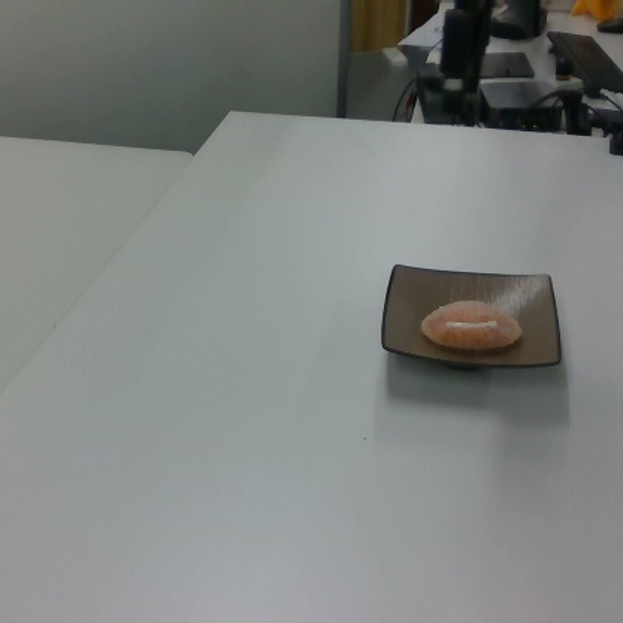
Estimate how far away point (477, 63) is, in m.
1.01
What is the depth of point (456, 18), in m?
0.90
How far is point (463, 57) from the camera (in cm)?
90.7
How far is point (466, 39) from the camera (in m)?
0.90
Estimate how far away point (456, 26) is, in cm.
90.0
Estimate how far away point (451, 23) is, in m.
0.90
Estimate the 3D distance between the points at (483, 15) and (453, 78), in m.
0.07
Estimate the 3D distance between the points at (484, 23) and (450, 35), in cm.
5.4
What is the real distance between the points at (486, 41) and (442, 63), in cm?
10.7
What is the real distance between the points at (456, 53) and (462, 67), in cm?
3.6
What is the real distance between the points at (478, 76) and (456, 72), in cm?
12.1
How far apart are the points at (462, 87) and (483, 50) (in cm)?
9.2
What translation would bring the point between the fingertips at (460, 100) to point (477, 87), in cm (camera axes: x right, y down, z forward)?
2.7, -2.3, 2.8
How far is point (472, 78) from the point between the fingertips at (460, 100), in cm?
4.6
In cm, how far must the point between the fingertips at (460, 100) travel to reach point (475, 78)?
4.7
